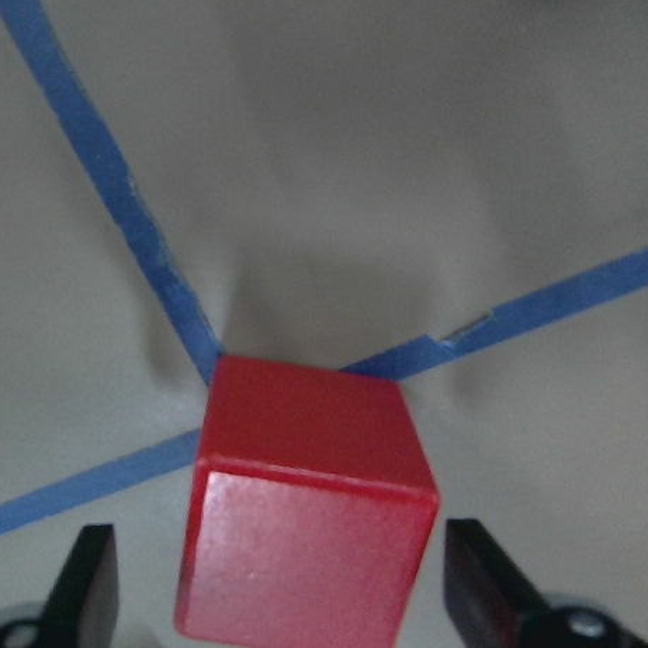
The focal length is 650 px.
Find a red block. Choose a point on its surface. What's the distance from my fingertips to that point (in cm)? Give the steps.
Where the fingertips would meet: at (278, 550), depth ~ 16.0 cm
Red block: at (315, 501), depth ~ 12.9 cm
Forward = object depth - fingertip depth = 12.9 - 16.0 = -3.1 cm
Right of the fingertips ~ 0.5 cm
Down from the fingertips ~ -2.1 cm
Distance = sqrt(forward**2 + right**2 + down**2) = sqrt((-3.1)**2 + 0.5**2 + (-2.1)**2) = 3.8 cm
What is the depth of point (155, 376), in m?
0.177
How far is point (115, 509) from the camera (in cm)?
19.4
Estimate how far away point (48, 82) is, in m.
0.150
